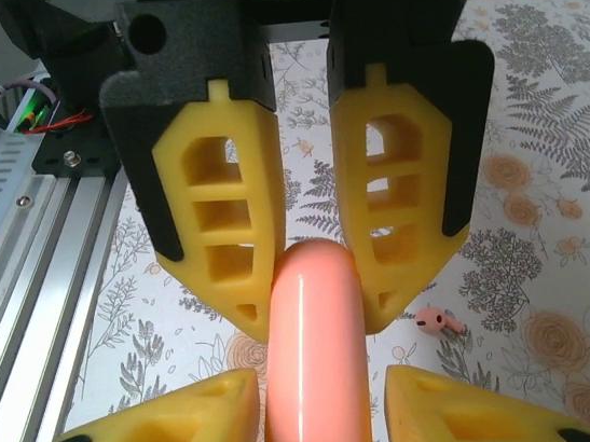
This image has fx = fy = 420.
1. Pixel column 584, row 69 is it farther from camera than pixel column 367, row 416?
yep
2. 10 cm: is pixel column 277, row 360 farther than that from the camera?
nope
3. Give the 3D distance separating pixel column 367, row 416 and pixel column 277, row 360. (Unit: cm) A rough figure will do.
2
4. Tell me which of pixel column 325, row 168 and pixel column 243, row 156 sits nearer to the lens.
pixel column 243, row 156
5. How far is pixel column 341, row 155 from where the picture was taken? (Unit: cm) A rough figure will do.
8
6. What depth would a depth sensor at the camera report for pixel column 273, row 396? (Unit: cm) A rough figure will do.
8
